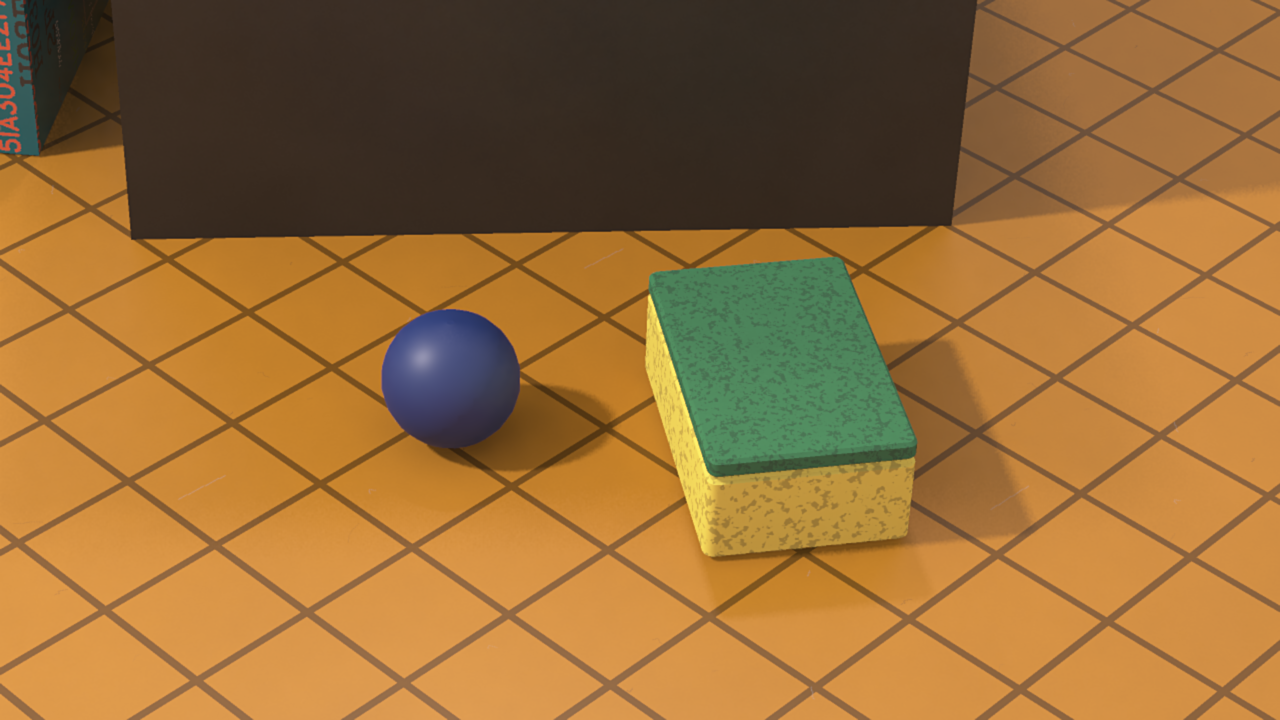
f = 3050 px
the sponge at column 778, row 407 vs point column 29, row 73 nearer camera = the sponge at column 778, row 407
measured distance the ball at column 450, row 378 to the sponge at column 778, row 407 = 92 millimeters
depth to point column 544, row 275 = 949 millimeters
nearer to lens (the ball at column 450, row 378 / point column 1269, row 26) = the ball at column 450, row 378
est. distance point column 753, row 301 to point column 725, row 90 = 89 millimeters
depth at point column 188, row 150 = 938 millimeters
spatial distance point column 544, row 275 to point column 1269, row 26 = 301 millimeters
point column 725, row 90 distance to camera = 940 millimeters
